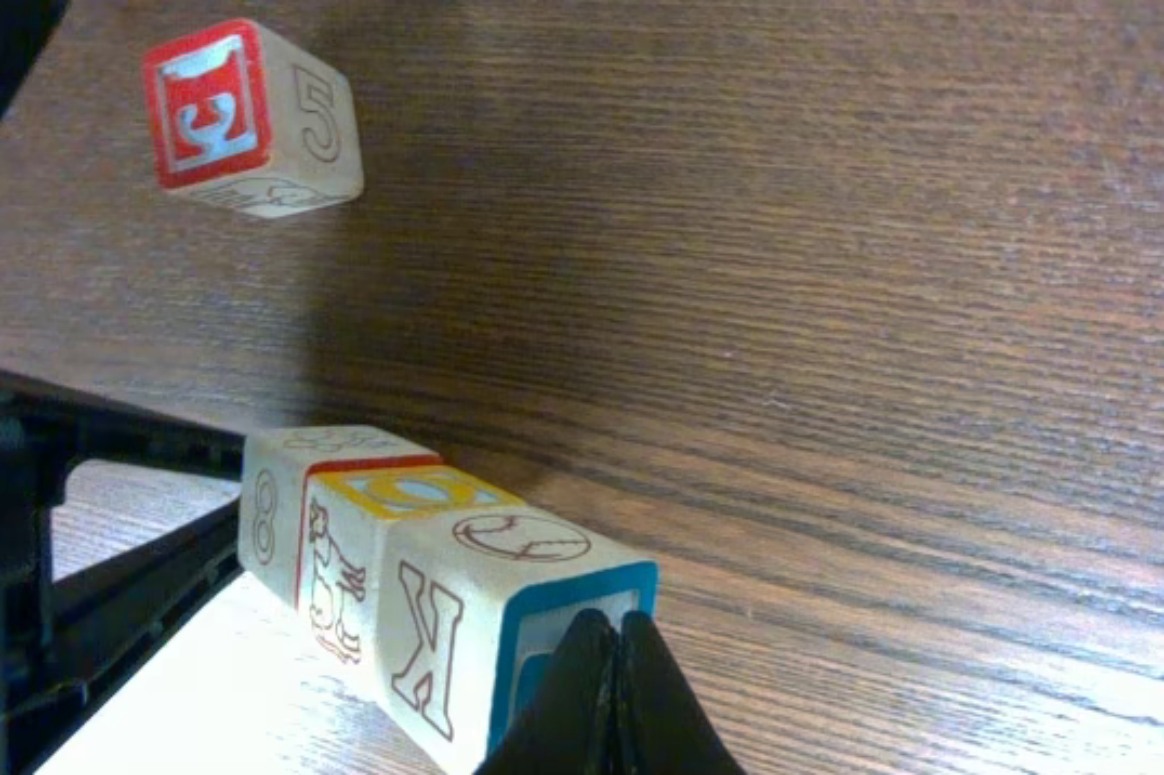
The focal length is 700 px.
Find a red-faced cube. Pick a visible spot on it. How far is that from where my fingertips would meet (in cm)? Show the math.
Where the fingertips would meet: at (604, 645), depth: about 9.5 cm
Red-faced cube: at (249, 104), depth: about 14.0 cm
Forward = object depth - fingertip depth = 14.0 - 9.5 = 4.5 cm
Right of the fingertips: about -7.1 cm
Down from the fingertips: about -9.1 cm
Distance = sqrt(forward^2 + right^2 + down^2) = sqrt(4.5^2 + (-7.1)^2 + (-9.1)^2) = 12.4 cm
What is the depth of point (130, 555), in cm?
14.7
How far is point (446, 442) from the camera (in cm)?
16.5
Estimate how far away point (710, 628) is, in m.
0.150
